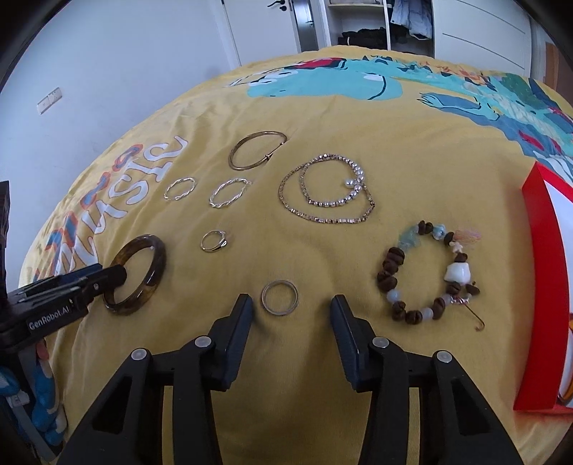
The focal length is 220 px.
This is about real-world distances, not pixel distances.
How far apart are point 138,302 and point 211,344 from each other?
9.9 cm

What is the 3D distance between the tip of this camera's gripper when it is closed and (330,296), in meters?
0.025

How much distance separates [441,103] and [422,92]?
58 millimetres

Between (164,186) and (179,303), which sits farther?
(164,186)

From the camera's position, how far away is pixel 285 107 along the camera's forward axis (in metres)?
0.276

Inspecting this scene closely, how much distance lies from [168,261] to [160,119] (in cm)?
50.0

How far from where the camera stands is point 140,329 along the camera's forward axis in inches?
4.57

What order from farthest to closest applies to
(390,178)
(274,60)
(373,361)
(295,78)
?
(274,60)
(295,78)
(390,178)
(373,361)

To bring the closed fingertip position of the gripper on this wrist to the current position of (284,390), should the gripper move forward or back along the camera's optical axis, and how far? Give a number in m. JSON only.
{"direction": "back", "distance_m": 0.040}

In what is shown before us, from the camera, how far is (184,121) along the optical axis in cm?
33.5

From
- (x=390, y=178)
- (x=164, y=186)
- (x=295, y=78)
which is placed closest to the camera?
(x=390, y=178)

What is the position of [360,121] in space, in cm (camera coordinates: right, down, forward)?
(8.0, -14.3, 21.8)

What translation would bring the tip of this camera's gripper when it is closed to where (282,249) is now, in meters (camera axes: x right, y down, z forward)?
(-0.007, -0.033, 0.009)

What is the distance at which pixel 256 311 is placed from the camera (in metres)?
0.116

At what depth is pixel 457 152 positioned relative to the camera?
166mm

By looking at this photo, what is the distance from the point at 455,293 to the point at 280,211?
0.423 ft

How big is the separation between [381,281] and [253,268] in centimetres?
7.5

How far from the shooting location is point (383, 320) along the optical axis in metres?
0.103

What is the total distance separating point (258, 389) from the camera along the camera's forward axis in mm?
91

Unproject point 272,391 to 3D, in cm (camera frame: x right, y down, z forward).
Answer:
(-0.9, 7.1, 9.0)

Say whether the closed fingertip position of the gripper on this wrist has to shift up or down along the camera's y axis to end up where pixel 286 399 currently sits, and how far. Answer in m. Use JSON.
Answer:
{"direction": "down", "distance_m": 0.037}

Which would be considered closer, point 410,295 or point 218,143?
point 410,295

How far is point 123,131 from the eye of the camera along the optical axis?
40.41 inches

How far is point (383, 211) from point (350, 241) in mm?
35

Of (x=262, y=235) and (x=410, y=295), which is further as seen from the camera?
(x=262, y=235)

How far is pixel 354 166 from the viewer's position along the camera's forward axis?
0.171 metres

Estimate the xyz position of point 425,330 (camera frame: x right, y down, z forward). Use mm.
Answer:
(69, 45, 93)
